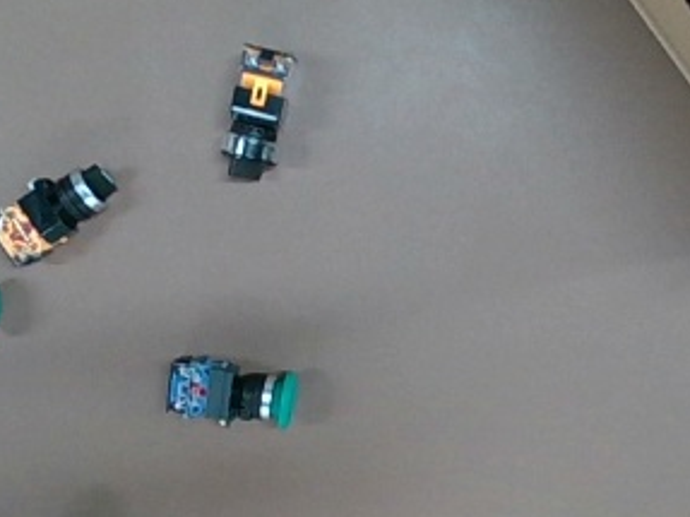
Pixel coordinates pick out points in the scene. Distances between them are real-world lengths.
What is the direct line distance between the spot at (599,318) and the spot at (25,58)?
approx. 394 millimeters
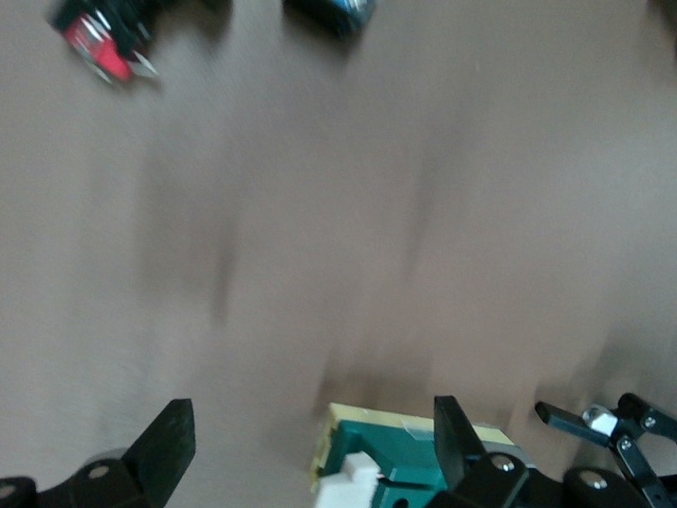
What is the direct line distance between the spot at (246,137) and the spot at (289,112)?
approx. 22 millimeters
